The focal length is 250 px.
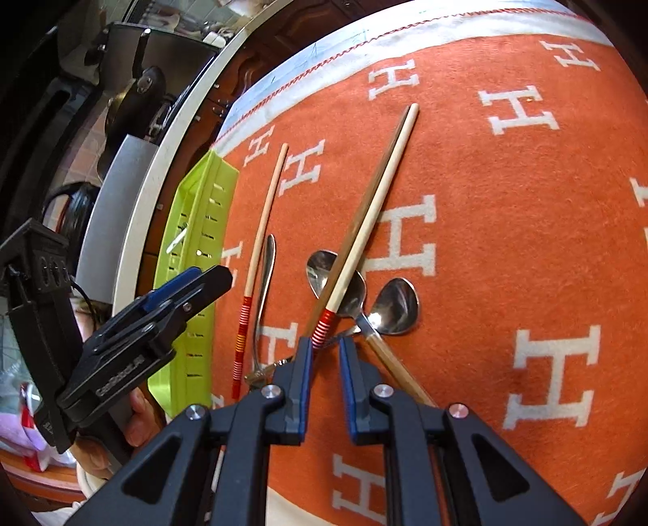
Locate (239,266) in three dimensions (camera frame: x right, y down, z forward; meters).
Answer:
(-0.079, -0.011, 0.221)

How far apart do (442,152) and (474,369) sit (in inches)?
4.58

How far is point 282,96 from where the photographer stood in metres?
0.261

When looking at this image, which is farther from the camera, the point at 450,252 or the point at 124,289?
the point at 124,289

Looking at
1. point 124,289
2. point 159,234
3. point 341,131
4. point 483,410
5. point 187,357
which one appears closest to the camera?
point 483,410

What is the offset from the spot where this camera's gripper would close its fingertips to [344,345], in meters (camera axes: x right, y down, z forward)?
(0.008, -0.006, -0.018)

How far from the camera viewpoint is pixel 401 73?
0.146 metres

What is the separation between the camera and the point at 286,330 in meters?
0.166

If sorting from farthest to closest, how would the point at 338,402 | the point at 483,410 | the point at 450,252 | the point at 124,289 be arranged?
1. the point at 124,289
2. the point at 338,402
3. the point at 450,252
4. the point at 483,410

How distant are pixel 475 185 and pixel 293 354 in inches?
5.88

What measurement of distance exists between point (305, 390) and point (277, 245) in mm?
132

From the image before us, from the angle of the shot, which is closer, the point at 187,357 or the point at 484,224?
the point at 484,224

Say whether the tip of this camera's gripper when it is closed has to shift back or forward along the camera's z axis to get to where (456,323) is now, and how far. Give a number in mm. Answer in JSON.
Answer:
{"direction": "back", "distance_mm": 29}

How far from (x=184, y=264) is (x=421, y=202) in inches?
8.25

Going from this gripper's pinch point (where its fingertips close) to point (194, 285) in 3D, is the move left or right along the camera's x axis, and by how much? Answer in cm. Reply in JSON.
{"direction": "left", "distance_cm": 8.4}

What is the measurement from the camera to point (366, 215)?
13.6cm

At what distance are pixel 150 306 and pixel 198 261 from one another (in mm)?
79

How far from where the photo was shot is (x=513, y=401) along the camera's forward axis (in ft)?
0.243

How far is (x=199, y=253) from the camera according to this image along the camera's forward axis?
228 mm

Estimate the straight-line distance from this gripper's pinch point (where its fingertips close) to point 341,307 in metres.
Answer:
0.023

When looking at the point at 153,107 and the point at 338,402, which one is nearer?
the point at 338,402

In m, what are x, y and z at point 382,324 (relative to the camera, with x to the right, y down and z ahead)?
(0.028, 0.022, 0.117)

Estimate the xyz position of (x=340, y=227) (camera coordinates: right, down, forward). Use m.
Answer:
(0.010, -0.032, 0.154)

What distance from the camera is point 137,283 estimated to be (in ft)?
1.126

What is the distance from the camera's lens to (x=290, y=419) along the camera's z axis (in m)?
0.067

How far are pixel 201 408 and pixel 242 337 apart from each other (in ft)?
0.442

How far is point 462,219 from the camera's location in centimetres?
10.7
